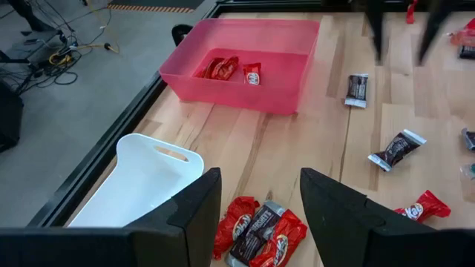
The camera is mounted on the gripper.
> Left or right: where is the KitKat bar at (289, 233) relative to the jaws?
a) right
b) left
a
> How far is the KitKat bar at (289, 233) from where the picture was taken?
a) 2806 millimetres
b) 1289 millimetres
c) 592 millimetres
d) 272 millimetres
d
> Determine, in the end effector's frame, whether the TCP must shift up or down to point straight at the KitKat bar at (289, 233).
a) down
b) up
a
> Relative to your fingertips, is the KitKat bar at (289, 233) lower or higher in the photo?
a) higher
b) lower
b
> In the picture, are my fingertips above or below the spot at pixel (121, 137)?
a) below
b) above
a
